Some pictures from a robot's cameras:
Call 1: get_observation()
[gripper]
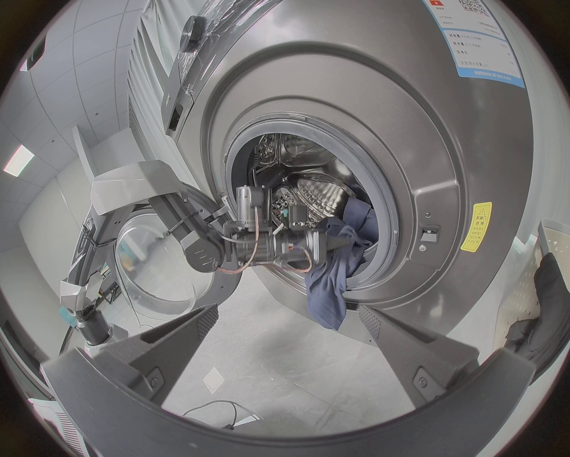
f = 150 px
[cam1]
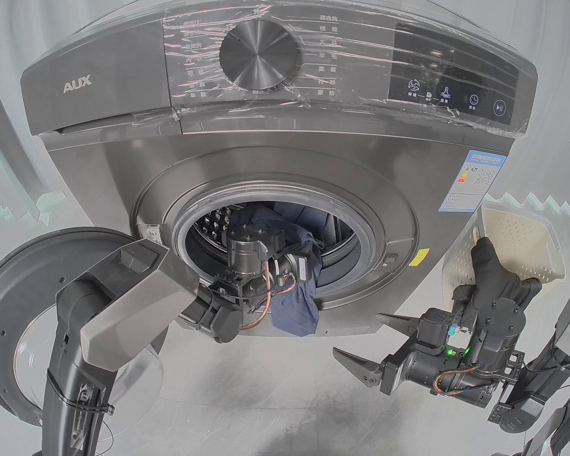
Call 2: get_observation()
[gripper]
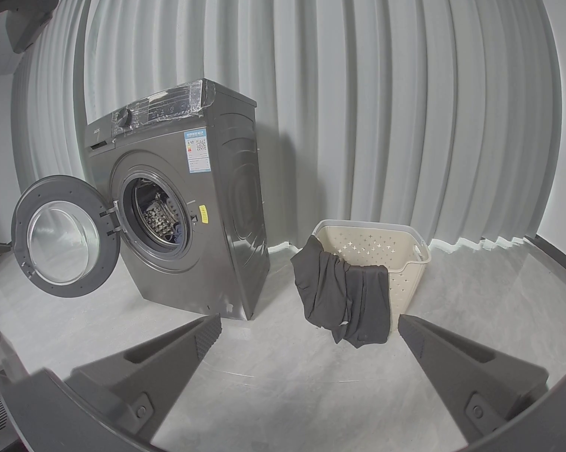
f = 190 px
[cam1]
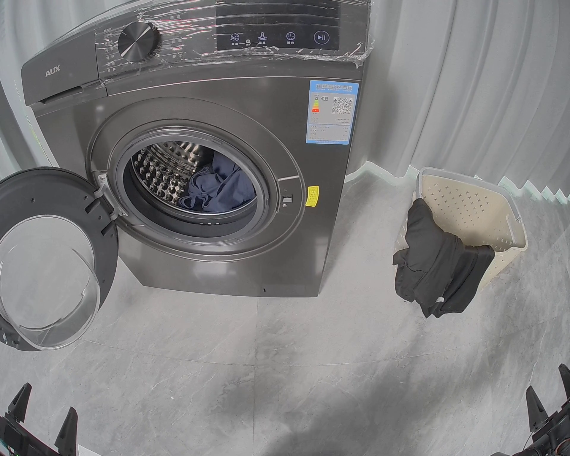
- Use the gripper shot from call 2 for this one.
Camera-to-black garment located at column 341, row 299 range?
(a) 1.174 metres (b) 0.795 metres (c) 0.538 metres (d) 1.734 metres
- c
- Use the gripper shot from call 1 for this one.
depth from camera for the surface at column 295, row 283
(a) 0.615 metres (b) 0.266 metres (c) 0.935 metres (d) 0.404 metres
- d
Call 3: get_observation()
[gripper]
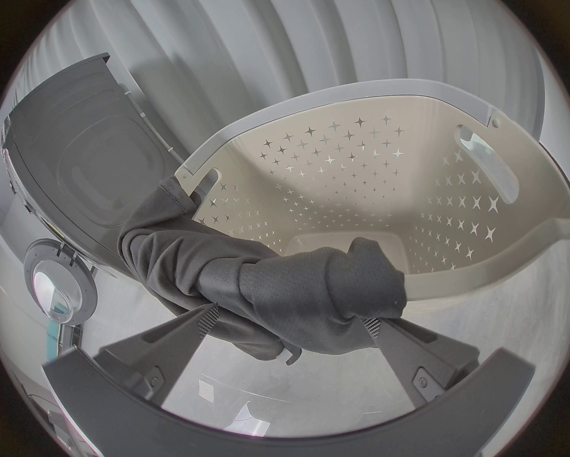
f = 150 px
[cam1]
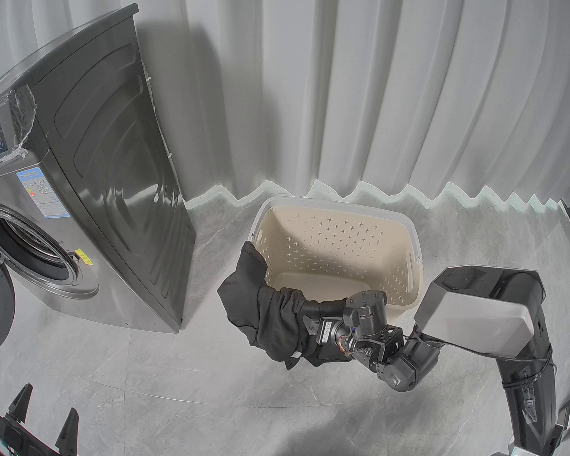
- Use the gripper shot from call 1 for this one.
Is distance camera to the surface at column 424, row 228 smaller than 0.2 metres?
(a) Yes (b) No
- a
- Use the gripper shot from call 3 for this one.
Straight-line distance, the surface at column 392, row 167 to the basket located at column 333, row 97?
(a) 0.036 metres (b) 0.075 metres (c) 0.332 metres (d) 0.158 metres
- d
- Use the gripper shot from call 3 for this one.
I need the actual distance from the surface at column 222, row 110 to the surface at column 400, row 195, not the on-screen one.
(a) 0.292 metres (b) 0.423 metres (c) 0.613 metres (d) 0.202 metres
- c
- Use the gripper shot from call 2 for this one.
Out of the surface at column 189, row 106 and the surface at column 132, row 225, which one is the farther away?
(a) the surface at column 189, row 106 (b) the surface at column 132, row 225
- b
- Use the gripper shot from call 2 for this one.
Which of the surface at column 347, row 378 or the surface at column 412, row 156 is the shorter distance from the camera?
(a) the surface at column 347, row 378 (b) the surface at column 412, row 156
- a
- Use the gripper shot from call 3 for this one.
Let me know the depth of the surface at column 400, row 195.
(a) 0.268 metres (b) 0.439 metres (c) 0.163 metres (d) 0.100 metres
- a
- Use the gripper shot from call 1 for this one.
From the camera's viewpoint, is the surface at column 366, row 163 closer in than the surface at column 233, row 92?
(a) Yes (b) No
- a
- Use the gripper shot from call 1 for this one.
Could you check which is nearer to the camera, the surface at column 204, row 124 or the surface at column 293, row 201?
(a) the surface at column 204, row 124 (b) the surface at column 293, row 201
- a
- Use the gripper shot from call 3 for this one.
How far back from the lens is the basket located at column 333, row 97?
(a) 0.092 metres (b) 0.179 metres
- b
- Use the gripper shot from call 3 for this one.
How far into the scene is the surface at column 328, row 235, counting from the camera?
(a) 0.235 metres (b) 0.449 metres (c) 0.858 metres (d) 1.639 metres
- b
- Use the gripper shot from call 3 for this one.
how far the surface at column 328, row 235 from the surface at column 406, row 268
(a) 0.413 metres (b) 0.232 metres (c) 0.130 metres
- b
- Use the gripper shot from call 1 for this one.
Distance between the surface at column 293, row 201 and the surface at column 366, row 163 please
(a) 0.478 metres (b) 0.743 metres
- a
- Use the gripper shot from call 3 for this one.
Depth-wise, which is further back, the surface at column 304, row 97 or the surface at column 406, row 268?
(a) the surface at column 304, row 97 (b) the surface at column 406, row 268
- b
